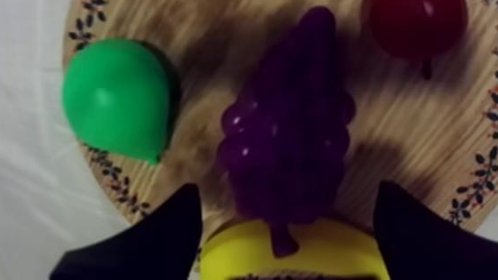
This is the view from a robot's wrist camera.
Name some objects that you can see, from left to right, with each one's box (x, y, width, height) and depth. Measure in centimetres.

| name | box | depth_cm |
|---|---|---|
| green toy fruit | [63, 39, 107, 125] | 16.5 |
| purple toy grape bunch | [218, 7, 138, 251] | 16.4 |

